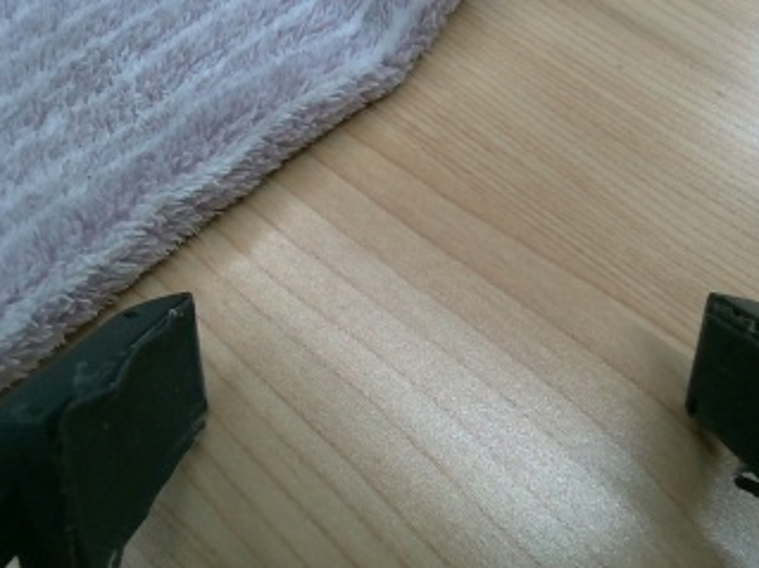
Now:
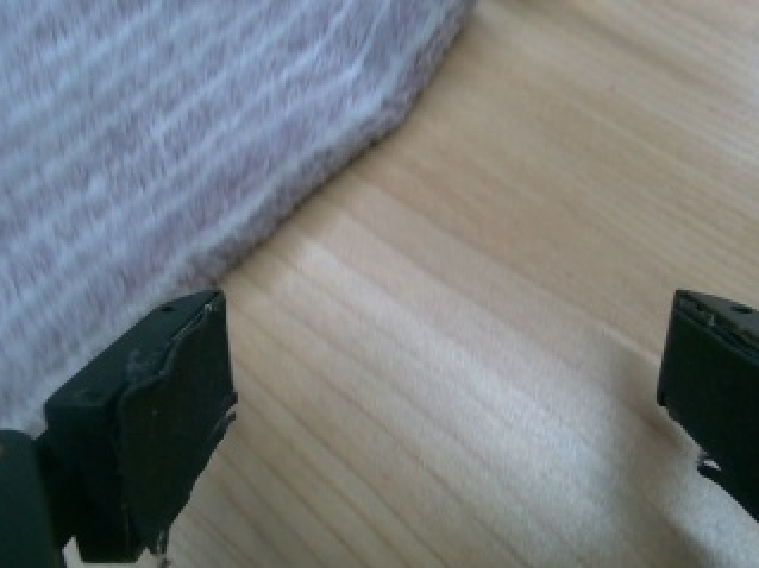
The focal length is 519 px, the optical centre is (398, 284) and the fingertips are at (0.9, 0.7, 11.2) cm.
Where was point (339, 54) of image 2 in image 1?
[337, 8]
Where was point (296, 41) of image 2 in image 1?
out of view
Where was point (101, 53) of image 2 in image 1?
out of view
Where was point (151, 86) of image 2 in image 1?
[124, 24]
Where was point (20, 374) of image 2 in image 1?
out of view
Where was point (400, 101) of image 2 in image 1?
[402, 60]
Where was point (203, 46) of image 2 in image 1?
out of view
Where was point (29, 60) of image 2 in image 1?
out of view
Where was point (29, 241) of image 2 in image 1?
out of view
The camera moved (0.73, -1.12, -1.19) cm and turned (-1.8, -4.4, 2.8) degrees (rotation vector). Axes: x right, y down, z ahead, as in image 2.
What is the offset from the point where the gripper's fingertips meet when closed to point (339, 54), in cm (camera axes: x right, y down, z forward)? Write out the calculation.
In image 1: (337, 8)
Lens distortion: small
Corrected for the turn = (337, 8) rotated by (1.8, 4.4, -2.8) degrees = (362, -9)
Shift in y = -9 - 54 = -63 px
Pixels from centre = -9 - 284 = -293 px
Depth = (focal length * move down - pixels from centre * move ahead) / shift = (519 * (-1.12) - (-293) * (-1.19)) / (-63) = (-581.28 - 348.67) / (-63) = -929.95 / (-63) = 14.8 cm
Right of the camera = (x - centre x) * depth / focal length = (339 - 398) * 14.8 / 519 = -1.7 cm
Down from the camera = (y - centre y) * depth / focal length = (54 - 284) * 14.8 / 519 = -6.6 cm
From the fingertips = (right, down, depth) - fingertips = (-1.7, -6.6, 14.8) - (0.9, 0.7, 11.2) = (-2.6, -7.3, 3.6) cm
Between the fingers? no
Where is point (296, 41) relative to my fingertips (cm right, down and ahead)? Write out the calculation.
In image 1: out of view, so can't triangulate
Estimated depth ~ 14.8 cm
Right of the camera = (x - centre x) * depth / focal length = (296 - 398) * 14.8 / 519 = -2.9 cm
Down from the camera = (y - centre y) * depth / focal length = (41 - 284) * 14.8 / 519 = -6.9 cm
From the fingertips = (right, down, depth) - fingertips = (-2.9, -6.9, 14.8) - (0.9, 0.7, 11.2) = (-3.8, -7.6, 3.6) cm
Between the fingers? no
